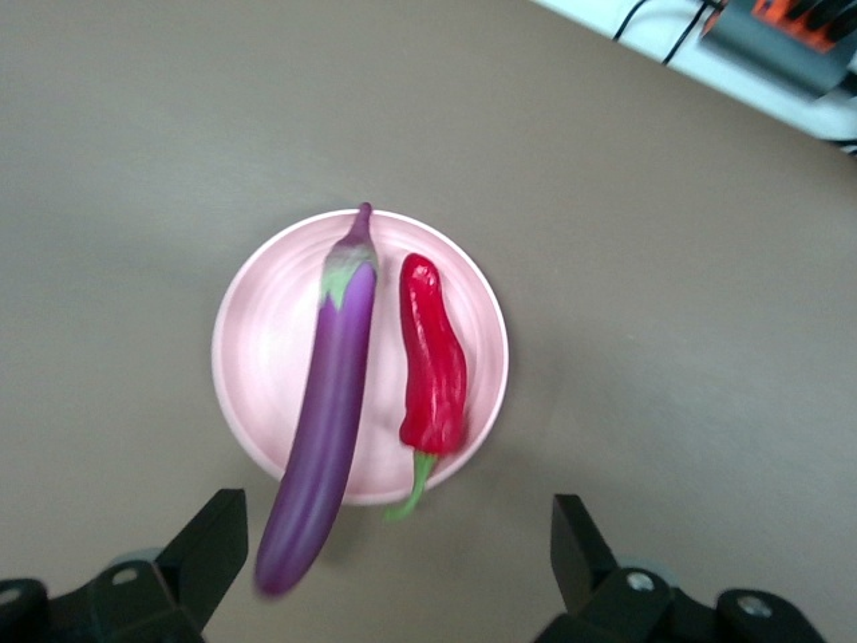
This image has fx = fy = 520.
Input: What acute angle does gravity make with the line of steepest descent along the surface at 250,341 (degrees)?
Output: 59 degrees
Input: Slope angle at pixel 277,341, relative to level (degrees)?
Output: 4 degrees
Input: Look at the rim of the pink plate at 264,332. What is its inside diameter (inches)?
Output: 7.5 inches
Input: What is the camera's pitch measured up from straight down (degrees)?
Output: 3 degrees
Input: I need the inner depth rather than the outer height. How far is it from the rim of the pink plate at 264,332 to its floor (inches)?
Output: 0.9 inches
